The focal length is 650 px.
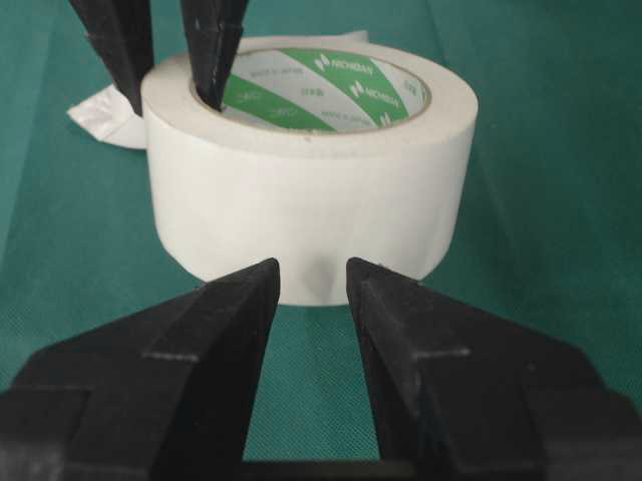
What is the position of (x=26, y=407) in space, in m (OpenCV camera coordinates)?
(-0.033, 0.018, 0.074)

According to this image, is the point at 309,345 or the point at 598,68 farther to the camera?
the point at 598,68

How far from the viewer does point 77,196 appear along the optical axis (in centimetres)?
35.5

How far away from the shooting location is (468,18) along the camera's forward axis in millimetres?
457

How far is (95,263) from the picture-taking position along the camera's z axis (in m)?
0.33

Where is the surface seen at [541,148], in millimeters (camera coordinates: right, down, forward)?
(128, -58, 372)

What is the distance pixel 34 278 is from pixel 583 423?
0.30 m

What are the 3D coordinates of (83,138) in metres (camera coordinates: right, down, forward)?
(-0.136, -0.065, 0.380)

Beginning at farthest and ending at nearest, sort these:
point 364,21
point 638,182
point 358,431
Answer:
point 364,21 > point 638,182 > point 358,431

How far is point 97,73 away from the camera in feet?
1.35

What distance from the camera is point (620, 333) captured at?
0.987 feet

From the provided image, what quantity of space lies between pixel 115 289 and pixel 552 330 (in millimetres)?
210

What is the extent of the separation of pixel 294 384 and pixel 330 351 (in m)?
0.02

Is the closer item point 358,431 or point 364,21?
point 358,431

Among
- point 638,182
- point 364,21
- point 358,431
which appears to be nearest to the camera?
point 358,431

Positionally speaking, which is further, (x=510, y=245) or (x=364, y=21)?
(x=364, y=21)

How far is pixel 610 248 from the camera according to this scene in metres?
0.33

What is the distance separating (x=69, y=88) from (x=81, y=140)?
0.05 meters

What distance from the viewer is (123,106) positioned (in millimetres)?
380

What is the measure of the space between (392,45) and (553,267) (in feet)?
0.63

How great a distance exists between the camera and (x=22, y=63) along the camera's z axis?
0.42 metres

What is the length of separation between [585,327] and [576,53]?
0.22m

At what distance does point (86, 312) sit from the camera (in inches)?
12.43
